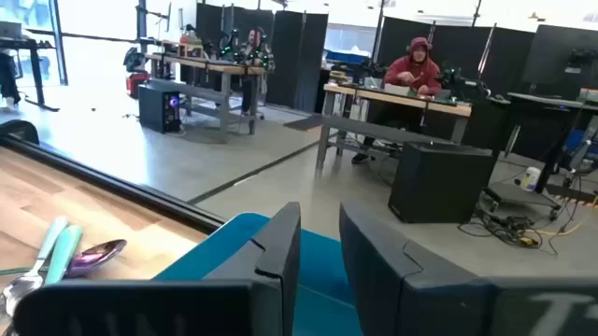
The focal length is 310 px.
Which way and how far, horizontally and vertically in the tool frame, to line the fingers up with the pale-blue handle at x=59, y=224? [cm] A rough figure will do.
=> Shift 30 centimeters left and 14 centimeters down.
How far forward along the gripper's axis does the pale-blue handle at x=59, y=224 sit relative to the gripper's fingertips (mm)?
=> 219 millimeters.
